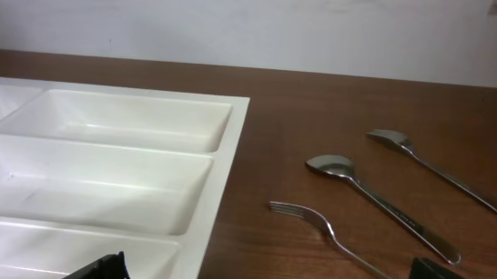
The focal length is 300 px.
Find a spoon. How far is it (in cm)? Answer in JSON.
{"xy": [331, 164], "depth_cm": 35.4}
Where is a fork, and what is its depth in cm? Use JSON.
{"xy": [393, 139], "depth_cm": 39.9}
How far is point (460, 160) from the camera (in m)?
0.387
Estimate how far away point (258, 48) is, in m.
0.569
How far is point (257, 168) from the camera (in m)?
0.361
